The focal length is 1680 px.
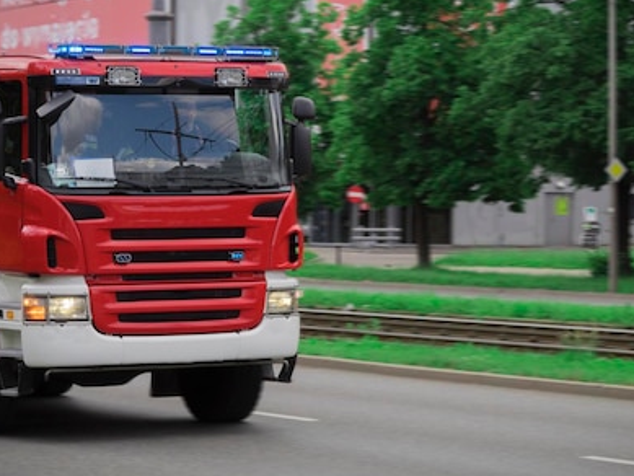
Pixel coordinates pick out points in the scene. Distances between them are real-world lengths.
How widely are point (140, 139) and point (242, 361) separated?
6.23ft

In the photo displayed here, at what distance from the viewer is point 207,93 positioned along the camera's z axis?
13.1 metres

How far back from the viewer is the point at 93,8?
249ft

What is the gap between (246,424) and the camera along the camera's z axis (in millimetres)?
14366

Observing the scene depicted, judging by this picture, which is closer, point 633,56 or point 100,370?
point 100,370

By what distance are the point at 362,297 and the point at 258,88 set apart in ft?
62.1

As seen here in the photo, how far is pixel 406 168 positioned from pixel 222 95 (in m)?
33.0

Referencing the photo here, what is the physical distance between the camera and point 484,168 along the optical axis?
45394 millimetres

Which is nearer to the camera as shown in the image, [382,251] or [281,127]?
[281,127]

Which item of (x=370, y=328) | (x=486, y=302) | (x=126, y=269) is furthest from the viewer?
(x=486, y=302)

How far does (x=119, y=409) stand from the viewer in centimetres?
1559

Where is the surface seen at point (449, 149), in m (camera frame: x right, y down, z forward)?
(3.60, -2.42, 45.64)

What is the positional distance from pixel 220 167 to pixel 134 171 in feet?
2.33

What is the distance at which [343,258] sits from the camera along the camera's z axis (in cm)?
5978

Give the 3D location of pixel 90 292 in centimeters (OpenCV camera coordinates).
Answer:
(-169, 41, 1252)

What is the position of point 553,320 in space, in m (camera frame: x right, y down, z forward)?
(3.83, 1.33, 27.17)

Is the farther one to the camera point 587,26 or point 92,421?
point 587,26

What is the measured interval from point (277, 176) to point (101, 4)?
63.9 meters

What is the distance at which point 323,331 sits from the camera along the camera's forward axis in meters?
24.7

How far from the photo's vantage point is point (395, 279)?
43.7 meters

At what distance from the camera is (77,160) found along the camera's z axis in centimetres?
1257

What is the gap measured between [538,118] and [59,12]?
41.4 meters

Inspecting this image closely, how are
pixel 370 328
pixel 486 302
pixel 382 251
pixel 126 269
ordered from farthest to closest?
1. pixel 382 251
2. pixel 486 302
3. pixel 370 328
4. pixel 126 269
